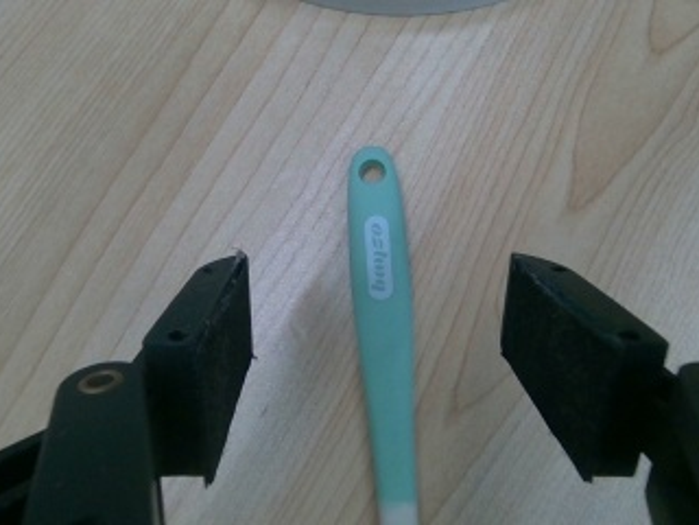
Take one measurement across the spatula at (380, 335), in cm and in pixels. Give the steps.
Actual size: about 1.7 cm
Opposite edges: (357, 338), (414, 333)
Size in pixels = sqrt((414 - 357)^2 + (338 - 333)^2) = 57 px
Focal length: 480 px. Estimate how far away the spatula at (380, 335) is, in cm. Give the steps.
Depth = focal length * actual size / size in pixels = 480 * 1.7 / 57 = 14.3 cm
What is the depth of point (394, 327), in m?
0.14
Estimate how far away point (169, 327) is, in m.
0.07
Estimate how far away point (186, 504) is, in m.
0.15
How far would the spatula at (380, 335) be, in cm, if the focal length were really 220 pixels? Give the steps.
Depth = focal length * actual size / size in pixels = 220 * 1.7 / 57 = 6.6 cm
